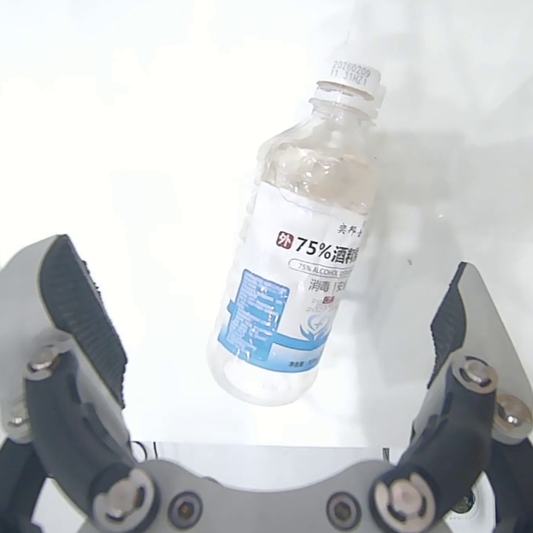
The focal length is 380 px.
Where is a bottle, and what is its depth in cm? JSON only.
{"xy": [315, 185], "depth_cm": 16.5}
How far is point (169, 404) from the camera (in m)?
0.289
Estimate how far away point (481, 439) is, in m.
0.076
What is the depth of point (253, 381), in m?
0.193
